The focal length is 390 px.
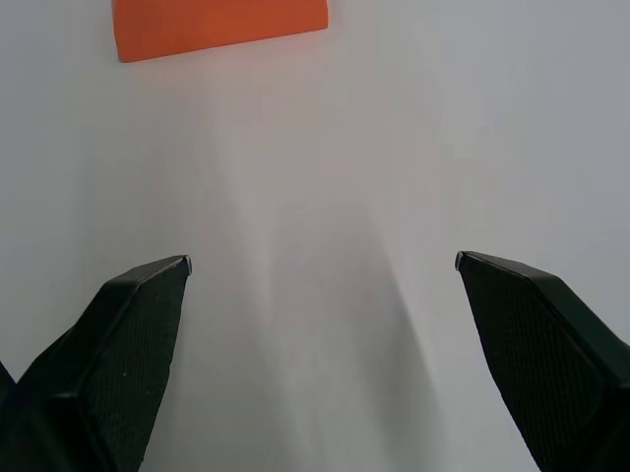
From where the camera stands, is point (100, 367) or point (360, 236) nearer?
point (100, 367)

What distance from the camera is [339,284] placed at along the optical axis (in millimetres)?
131

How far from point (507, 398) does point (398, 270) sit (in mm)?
61

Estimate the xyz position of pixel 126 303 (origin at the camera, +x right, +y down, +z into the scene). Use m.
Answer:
(-0.032, 0.012, 0.067)

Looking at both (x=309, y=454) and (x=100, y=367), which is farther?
(x=309, y=454)

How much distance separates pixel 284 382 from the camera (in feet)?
0.39

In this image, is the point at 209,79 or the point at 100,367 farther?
the point at 209,79

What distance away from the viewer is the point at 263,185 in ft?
0.47

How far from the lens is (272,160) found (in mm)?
147

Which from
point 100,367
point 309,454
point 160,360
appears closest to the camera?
point 100,367

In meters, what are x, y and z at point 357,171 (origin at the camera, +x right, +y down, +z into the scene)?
(0.018, -0.024, 0.148)

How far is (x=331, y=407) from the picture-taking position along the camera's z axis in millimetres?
117

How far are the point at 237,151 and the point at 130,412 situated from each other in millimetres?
103

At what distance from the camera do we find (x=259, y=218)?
0.454ft

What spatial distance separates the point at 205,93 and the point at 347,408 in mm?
130

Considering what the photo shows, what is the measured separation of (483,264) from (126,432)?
0.08 m

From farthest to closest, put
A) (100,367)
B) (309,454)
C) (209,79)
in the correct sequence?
1. (209,79)
2. (309,454)
3. (100,367)

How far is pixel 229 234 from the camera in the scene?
0.444 feet

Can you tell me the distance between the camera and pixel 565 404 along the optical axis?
6.1 cm

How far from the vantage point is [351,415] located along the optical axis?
0.382 ft

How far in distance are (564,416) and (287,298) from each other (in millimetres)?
83

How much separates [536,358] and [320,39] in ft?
0.51

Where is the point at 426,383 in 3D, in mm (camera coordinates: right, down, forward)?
(37, 46, 120)
